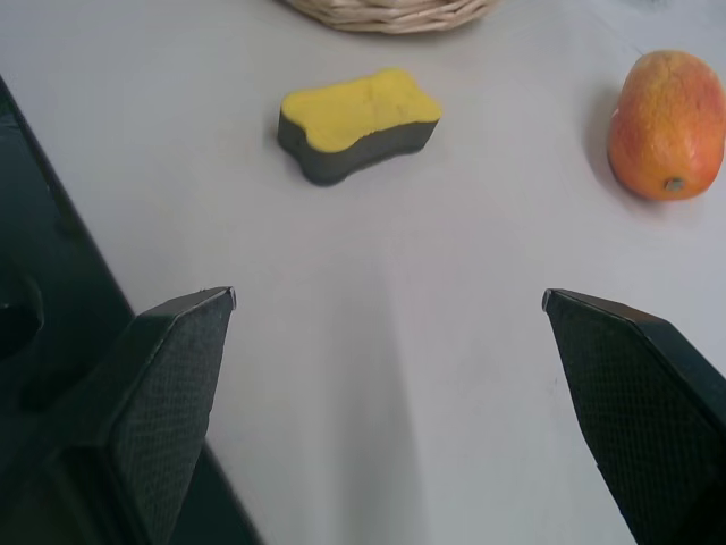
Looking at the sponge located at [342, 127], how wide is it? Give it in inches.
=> 1.5 inches
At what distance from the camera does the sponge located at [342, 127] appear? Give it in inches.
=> Its depth is about 7.8 inches.
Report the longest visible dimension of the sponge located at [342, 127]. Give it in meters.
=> around 0.073 meters
